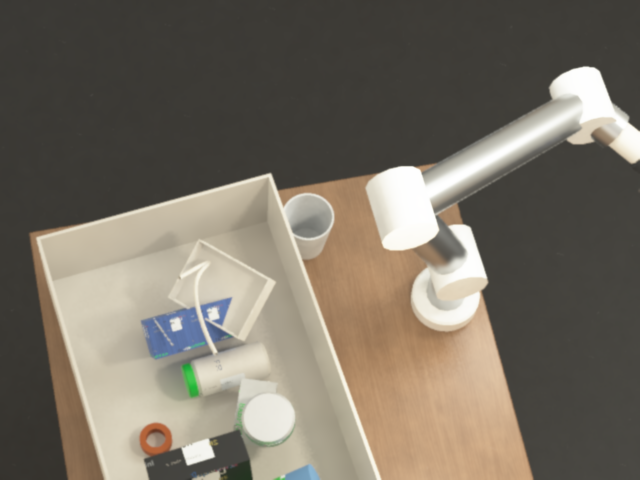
the spot at pixel (272, 355) ↔ the box at pixel (185, 329) distance	0.18 meters
the jar at pixel (226, 369) z distance from camera	2.86 meters
real distance the jar at pixel (226, 369) to the spot at pixel (552, 267)	1.20 meters
